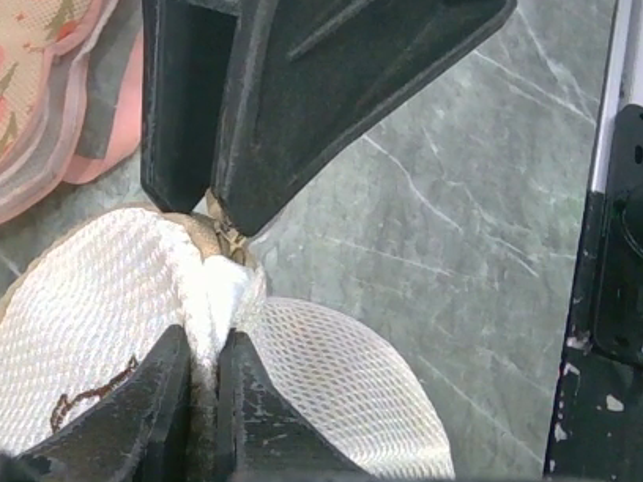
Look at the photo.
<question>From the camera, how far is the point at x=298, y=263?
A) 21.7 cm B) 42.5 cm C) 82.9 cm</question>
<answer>B</answer>
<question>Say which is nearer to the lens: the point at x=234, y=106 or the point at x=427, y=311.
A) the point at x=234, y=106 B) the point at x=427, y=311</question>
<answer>A</answer>
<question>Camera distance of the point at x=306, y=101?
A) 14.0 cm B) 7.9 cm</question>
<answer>A</answer>
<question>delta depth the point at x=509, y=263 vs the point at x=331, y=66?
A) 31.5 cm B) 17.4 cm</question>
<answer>A</answer>
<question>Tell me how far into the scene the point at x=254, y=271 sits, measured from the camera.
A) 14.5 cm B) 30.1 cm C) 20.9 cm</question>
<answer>A</answer>
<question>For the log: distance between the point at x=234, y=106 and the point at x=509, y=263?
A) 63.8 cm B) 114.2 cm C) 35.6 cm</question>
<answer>C</answer>
